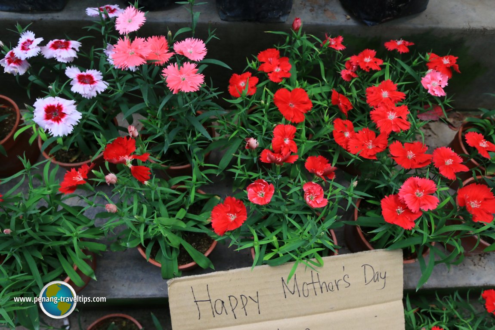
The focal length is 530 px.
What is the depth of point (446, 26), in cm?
67.0
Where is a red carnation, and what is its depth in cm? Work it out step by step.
Pixel: (410, 154)
Opposite edges: (388, 149), (431, 160)
Span in pixels = sqrt((431 - 388)^2 + (160 - 149)^2) = 44 px
Real span ≈ 4.5 cm
Depth = focal length * real span / span in pixels = 530 * 4.5 / 44 = 54.2 cm
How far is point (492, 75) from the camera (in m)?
0.725
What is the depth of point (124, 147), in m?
0.517
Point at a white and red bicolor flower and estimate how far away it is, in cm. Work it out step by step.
Pixel: (56, 115)
Opposite edges: (34, 108), (78, 122)
Span in pixels = sqrt((78 - 34)^2 + (122 - 108)^2) = 46 px
Real span ≈ 4.8 cm
Depth = focal length * real span / span in pixels = 530 * 4.8 / 46 = 55.3 cm
